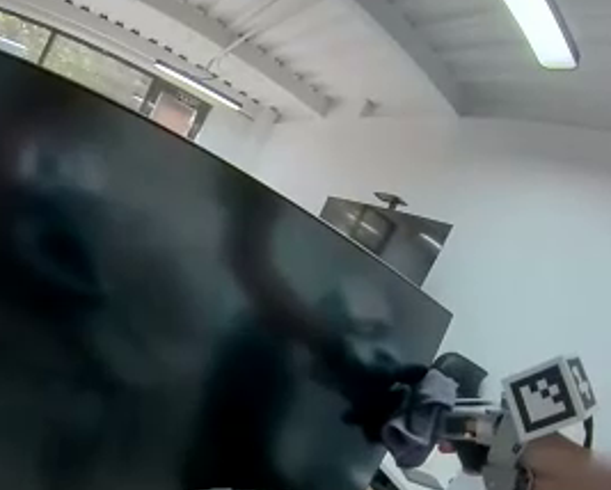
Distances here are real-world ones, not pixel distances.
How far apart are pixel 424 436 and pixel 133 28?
5366 mm

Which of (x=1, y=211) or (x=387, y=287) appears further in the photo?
(x=387, y=287)

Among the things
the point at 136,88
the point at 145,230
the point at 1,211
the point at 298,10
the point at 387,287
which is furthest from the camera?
the point at 136,88

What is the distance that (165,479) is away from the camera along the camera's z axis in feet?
0.644

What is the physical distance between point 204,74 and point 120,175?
5374mm

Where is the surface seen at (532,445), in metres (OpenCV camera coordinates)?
(0.235, 0.181, 0.289)

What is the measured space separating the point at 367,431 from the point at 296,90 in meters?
4.146

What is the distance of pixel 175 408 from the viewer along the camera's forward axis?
197mm

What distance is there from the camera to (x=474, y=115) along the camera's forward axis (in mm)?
2718

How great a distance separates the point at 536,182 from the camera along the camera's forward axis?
2.171 metres

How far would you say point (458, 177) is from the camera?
263.2 centimetres

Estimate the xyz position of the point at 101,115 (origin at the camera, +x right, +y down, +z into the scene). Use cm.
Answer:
(-9.8, -7.0, 15.6)

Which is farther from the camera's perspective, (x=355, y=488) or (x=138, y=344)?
(x=355, y=488)

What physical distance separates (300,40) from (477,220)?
7.318 ft

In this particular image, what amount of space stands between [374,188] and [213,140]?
301.8 cm

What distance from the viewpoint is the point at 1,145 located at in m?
0.125

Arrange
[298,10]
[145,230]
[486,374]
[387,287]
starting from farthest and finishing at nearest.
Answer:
1. [298,10]
2. [486,374]
3. [387,287]
4. [145,230]

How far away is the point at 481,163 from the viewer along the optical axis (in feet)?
8.310

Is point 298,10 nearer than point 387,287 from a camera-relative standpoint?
No

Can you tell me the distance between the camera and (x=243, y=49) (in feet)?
11.749

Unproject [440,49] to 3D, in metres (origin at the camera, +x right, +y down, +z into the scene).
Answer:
(0.993, -1.415, 2.445)

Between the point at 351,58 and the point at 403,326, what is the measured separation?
3.343m

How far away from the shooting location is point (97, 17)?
3.865 metres
